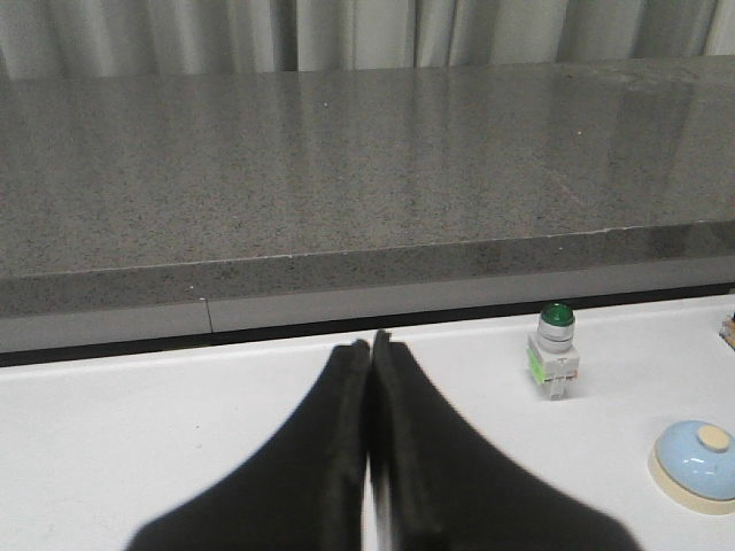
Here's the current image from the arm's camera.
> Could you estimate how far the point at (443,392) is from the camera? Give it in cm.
Roughly 48.5cm.
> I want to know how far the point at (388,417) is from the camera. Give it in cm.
It's roughly 9.2cm from the lens.
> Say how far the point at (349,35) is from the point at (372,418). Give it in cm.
Around 101.6cm.
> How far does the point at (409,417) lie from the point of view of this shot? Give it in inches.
Around 3.4in.
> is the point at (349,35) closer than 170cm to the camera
yes
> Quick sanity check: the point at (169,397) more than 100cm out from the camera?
no
